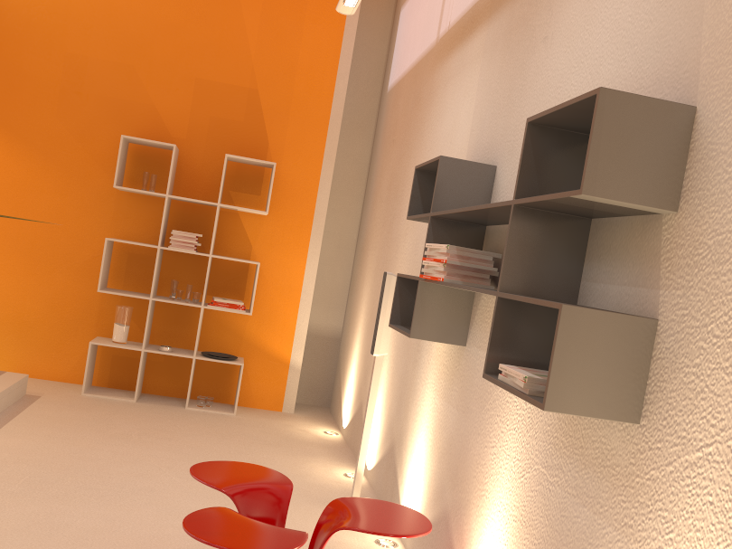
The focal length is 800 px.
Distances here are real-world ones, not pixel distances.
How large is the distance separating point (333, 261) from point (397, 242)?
1.97 m

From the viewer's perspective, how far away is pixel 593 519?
2133mm

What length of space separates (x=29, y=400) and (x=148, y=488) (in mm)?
1955

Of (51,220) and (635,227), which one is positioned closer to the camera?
(635,227)

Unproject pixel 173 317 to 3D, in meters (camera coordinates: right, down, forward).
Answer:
(-1.57, 0.36, 6.53)

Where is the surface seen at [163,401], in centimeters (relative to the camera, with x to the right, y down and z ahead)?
(-162, 101, 634)

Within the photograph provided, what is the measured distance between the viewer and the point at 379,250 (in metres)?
5.94

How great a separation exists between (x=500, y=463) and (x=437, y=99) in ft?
8.54

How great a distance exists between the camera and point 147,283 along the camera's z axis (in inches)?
255

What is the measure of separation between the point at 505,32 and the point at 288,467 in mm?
2896

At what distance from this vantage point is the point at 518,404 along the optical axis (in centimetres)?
278

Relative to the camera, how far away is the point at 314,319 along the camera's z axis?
7220mm

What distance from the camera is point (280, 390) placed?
669cm

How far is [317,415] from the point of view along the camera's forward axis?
22.3 feet

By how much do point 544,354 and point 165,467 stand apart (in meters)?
2.85

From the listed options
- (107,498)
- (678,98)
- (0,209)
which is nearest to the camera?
(678,98)

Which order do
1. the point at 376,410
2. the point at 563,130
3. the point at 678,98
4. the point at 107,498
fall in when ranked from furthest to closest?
the point at 376,410, the point at 107,498, the point at 563,130, the point at 678,98

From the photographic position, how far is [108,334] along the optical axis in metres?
6.45

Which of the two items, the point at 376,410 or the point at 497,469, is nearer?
the point at 497,469

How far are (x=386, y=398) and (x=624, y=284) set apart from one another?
2849mm

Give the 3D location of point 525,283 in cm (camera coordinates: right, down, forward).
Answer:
(48, 3, 242)

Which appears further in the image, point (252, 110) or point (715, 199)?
point (252, 110)

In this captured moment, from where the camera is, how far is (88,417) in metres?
5.41
